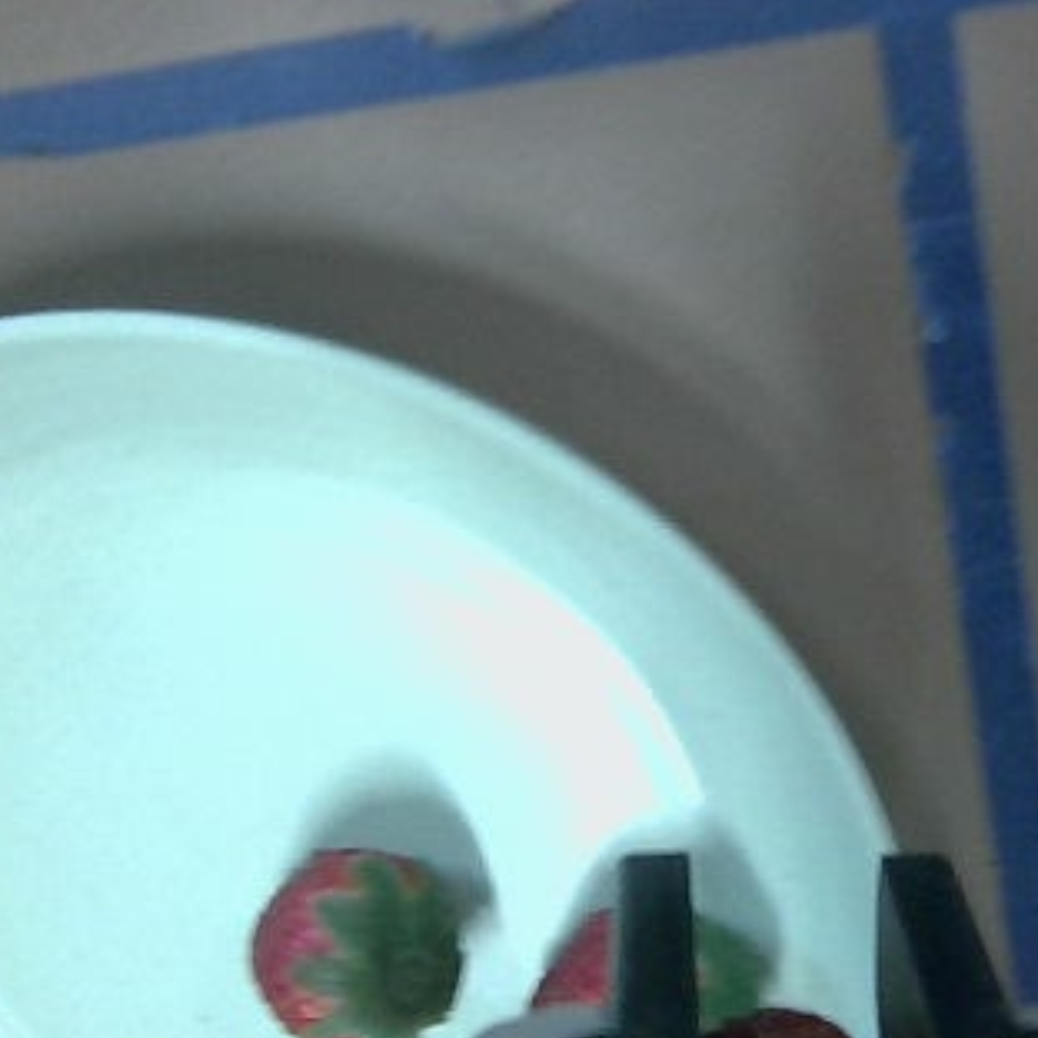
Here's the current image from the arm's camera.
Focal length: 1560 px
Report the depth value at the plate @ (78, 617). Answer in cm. 23.7 cm
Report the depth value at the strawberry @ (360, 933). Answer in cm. 22.6 cm
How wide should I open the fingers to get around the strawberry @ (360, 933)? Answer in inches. 1.2 in
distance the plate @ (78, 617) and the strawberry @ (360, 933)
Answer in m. 0.065 m
